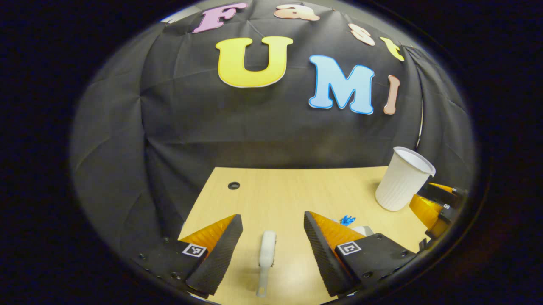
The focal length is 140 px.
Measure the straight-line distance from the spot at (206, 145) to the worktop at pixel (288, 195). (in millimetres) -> 493
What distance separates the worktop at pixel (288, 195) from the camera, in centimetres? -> 55.4
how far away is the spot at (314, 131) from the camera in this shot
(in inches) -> 26.7
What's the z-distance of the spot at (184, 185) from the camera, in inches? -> 28.0
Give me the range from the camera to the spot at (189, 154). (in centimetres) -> 65.9
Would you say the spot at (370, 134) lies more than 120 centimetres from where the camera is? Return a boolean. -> false
